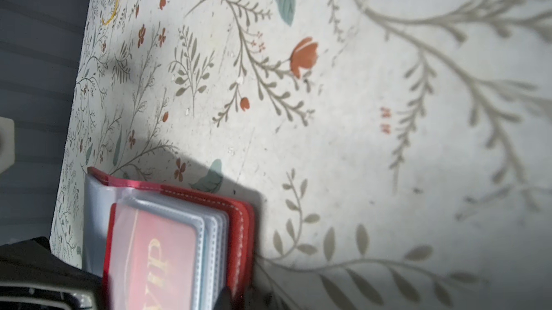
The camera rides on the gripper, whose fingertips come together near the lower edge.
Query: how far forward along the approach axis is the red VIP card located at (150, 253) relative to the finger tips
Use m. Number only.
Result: 0.017
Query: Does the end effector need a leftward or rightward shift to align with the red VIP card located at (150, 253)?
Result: left
